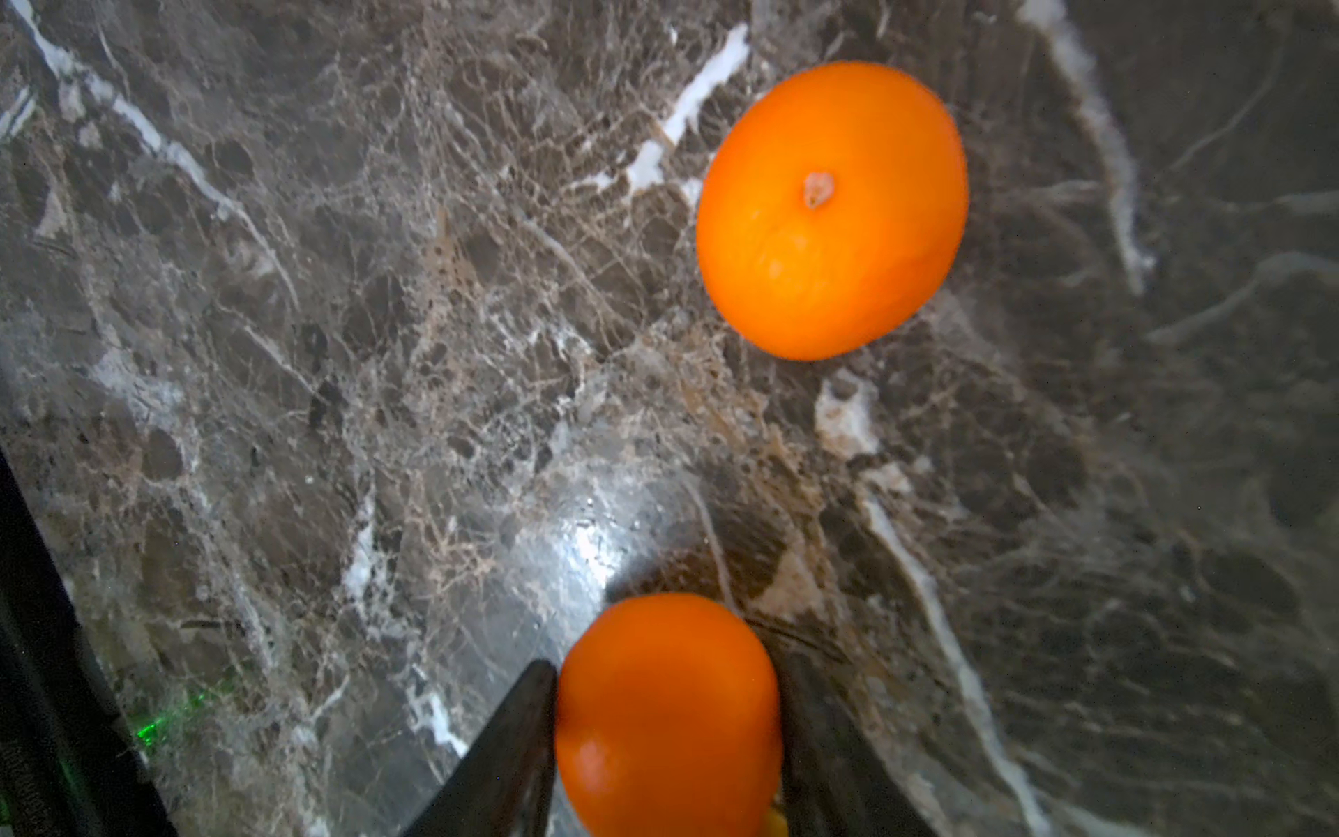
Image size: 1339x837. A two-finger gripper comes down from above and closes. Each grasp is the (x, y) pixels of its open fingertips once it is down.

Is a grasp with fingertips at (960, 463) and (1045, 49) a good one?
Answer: No

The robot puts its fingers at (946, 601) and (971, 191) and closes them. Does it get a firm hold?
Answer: No

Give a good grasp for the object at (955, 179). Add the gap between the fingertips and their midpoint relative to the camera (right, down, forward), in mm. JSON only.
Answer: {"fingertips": [[659, 214], [1004, 276]], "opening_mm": 65, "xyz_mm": [29, -31, 91]}

